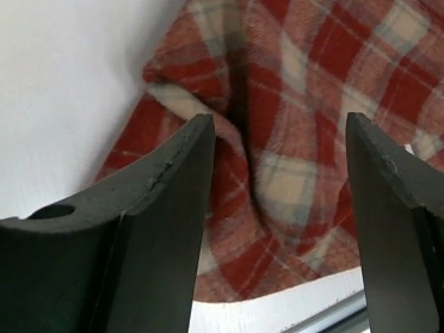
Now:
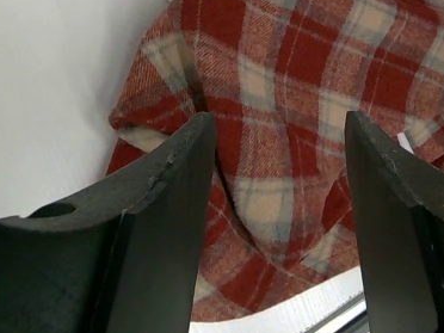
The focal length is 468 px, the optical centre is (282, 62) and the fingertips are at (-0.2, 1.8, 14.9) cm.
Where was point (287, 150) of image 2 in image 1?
[314, 135]
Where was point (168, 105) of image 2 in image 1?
[205, 68]
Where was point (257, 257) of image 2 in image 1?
[261, 241]
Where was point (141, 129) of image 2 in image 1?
[172, 87]
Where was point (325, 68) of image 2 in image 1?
[352, 65]
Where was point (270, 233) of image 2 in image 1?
[288, 214]
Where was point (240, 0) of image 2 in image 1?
out of view
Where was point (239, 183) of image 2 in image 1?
[266, 158]
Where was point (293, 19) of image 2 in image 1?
[333, 10]
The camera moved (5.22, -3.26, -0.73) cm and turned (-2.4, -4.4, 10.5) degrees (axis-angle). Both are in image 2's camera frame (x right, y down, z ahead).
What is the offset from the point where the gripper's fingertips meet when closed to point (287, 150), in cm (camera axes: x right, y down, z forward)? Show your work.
In image 1: (314, 135)
Lens distortion: small
Without the rotation = (314, 135) rotated by (2.4, 4.4, -10.5) degrees = (361, 105)
Parallax in x = 361 − 287 = 74 px
Pixels from centre = 361 − 282 = 79 px
Depth = (focal length × move right − pixels from centre × move ahead) / parallax = (468 × 5.22 − 79 × (-0.73)) / 74 = (2442.96 − (-57.67)) / 74 = 2500.63 / 74 = 33.8 cm
Right of the camera = (x − centre x) × depth / focal length = (287 − 282) × 33.8 / 468 = 0.4 cm
Down from the camera = (y − centre y) × depth / focal length = (150 − 62) × 33.8 / 468 = 6.4 cm
From the fingertips = (right, down, depth) − fingertips = (0.4, 6.4, 33.8) − (-0.2, 1.8, 14.9) = (0.6, 4.6, 18.9) cm
Would the fingertips close on that exact spot? no
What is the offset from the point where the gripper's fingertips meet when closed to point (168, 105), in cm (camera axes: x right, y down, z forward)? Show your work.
In image 1: (205, 68)
Lens distortion: small
Without the rotation = (205, 68) rotated by (2.4, 4.4, -10.5) degrees = (242, 59)
Parallax in x = 242 − 168 = 74 px
Pixels from centre = 242 − 282 = -40 px
Depth = (focal length × move right − pixels from centre × move ahead) / parallax = (468 × 5.22 − (-40) × (-0.73)) / 74 = (2442.96 − 29.2) / 74 = 2413.76 / 74 = 32.6 cm
Right of the camera = (x − centre x) × depth / focal length = (168 − 282) × 32.6 / 468 = -7.9 cm
Down from the camera = (y − centre y) × depth / focal length = (105 − 62) × 32.6 / 468 = 3.0 cm
From the fingertips = (right, down, depth) − fingertips = (-7.9, 3.0, 32.6) − (-0.2, 1.8, 14.9) = (-7.7, 1.2, 17.7) cm
Would the fingertips close on that exact spot? no
